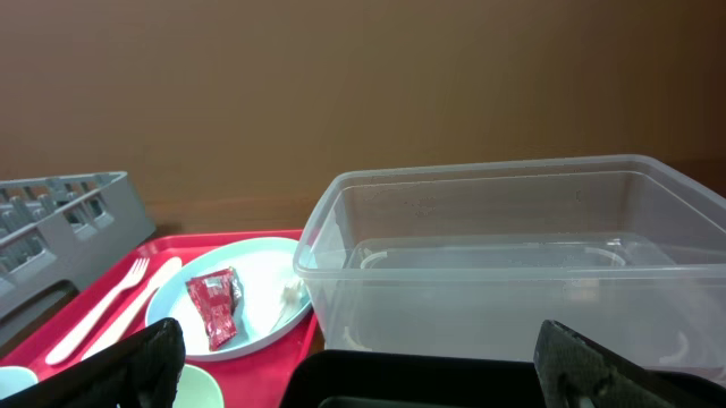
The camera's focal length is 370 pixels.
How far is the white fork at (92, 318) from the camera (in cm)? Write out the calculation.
Physical span: about 15.4 cm
Edge pixels: (49, 364), (148, 260)
Span in pixels = sqrt((148 - 49)^2 + (364 - 260)^2) = 144 px
Depth = focal length * physical span / span in pixels = 370 * 15.4 / 144 = 39.6 cm
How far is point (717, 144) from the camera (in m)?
0.530
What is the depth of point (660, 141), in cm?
53.8
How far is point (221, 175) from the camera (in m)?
0.652
